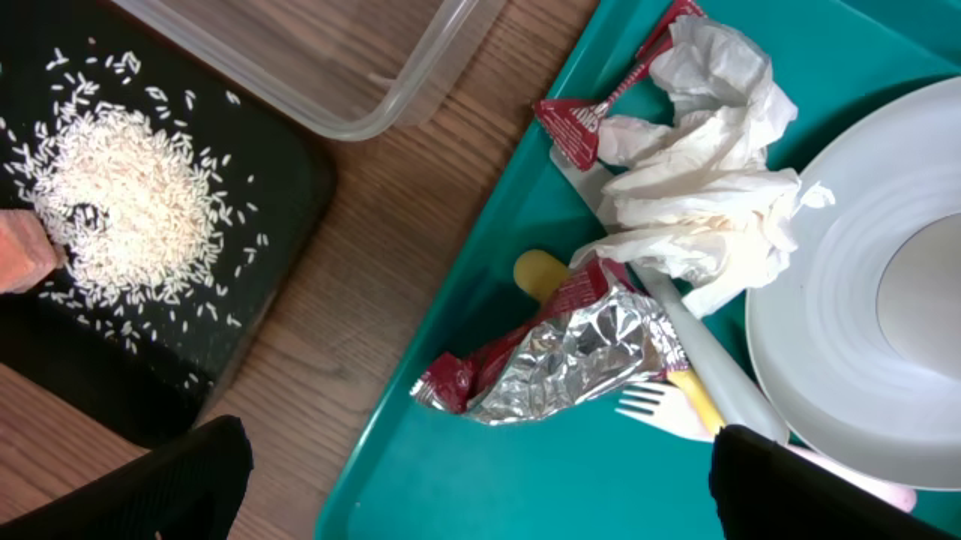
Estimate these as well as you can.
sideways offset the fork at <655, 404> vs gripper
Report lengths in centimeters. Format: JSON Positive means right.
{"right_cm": 8.9}
